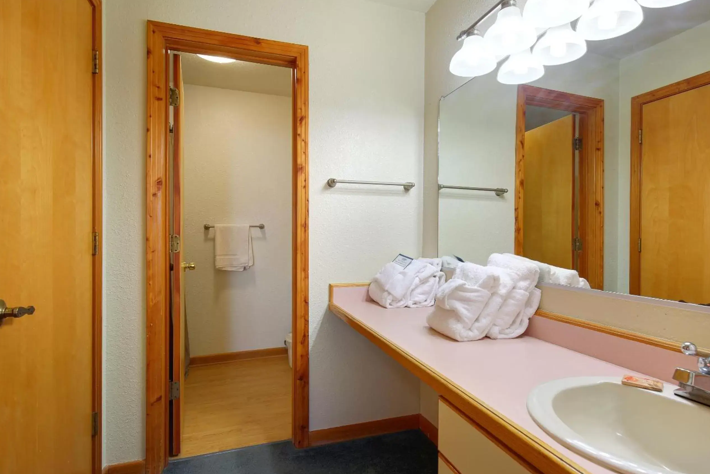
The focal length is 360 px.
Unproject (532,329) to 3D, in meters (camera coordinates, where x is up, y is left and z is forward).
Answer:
(-0.32, -0.62, 1.22)

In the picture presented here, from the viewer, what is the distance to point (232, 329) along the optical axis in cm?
317

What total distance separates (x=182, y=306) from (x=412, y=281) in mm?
1223

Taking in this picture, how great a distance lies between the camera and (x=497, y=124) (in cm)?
155

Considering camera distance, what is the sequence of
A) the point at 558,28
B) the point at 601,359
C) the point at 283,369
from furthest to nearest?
the point at 283,369, the point at 558,28, the point at 601,359

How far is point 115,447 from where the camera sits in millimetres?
1670

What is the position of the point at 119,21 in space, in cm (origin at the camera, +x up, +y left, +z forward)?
(95, 104, 164)

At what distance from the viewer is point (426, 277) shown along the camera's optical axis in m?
1.75

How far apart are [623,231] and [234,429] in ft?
7.02

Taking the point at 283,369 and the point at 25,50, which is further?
the point at 283,369

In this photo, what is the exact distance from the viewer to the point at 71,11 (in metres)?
1.32

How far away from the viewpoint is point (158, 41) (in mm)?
1675

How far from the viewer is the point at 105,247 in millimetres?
1641

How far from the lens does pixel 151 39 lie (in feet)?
5.44

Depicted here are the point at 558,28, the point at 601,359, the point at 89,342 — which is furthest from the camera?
the point at 89,342

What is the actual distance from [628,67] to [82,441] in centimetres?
227

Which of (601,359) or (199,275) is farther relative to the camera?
(199,275)

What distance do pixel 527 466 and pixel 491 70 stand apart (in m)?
1.48

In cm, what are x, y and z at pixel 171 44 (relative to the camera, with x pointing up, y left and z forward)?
(91, 86, 173)

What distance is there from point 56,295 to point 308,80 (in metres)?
1.41

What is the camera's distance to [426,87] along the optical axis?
208 centimetres

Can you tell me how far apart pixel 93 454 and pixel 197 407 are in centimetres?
87

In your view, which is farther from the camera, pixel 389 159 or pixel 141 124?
pixel 389 159
